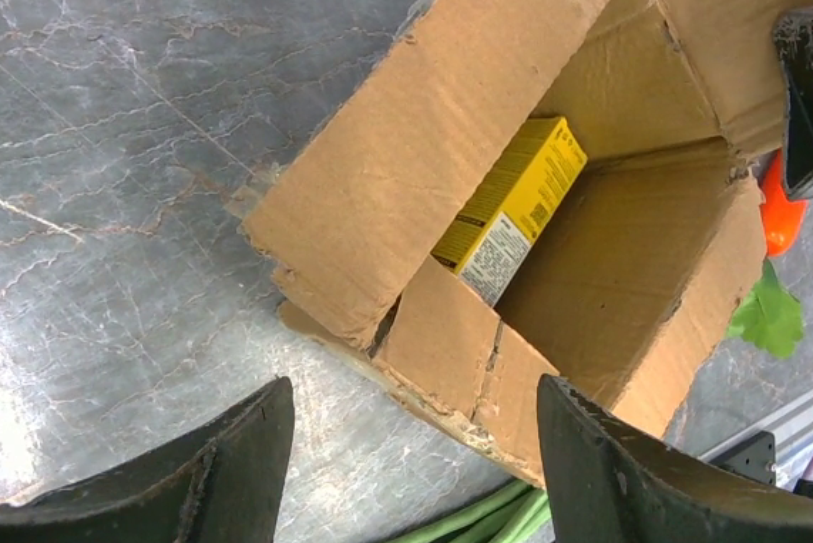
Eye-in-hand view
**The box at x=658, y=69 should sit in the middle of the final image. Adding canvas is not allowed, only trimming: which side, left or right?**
left

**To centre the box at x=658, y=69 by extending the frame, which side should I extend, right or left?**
right

